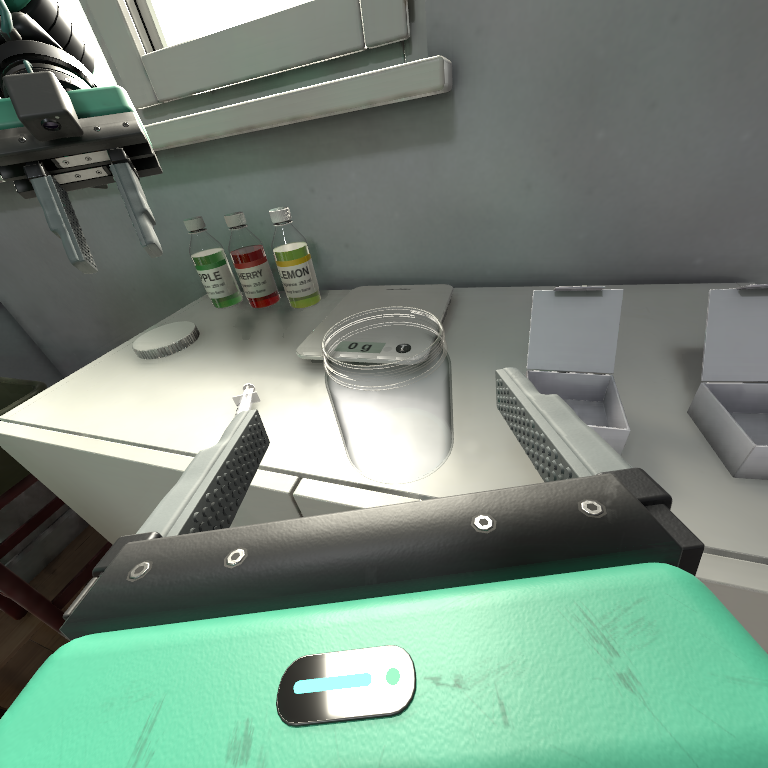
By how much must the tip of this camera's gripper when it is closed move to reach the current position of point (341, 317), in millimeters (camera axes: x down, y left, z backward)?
(-106, 58, -331)

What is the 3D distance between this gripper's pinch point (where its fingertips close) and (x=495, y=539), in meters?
0.105

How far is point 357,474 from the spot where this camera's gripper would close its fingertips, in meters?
0.139

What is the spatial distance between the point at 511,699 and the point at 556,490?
0.039 meters

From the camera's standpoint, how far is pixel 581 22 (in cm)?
36.9

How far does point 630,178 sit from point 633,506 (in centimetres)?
52.9

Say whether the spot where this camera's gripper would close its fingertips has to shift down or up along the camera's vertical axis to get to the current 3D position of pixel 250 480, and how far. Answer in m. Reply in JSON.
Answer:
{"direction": "down", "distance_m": 0.029}

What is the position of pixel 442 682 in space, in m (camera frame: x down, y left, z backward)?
(0.039, -0.008, -0.046)

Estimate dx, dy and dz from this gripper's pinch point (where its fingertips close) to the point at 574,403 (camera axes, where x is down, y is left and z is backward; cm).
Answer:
(0.6, -17.5, -14.9)

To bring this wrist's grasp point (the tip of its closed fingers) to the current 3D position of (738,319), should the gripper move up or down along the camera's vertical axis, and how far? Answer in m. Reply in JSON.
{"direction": "up", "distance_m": 0.060}

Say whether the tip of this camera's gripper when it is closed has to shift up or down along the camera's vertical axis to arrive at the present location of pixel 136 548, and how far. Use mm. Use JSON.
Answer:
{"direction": "down", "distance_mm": 26}

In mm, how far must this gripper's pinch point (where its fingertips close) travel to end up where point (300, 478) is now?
169

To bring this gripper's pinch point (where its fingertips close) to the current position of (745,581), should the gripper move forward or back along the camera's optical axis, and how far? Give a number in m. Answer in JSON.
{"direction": "forward", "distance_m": 0.026}

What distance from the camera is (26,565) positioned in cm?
113.1

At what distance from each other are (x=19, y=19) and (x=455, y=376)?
0.454m

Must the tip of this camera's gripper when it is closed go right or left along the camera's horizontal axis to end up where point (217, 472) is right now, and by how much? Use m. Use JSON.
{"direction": "left", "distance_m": 0.056}

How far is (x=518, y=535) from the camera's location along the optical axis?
0.064 m

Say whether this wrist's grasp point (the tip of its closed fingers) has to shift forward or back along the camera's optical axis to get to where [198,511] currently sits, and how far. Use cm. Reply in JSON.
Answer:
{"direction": "back", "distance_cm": 5.6}

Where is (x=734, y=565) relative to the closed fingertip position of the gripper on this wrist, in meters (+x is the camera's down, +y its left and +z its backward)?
(0.092, -0.202, -0.033)

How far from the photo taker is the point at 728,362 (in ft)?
0.868
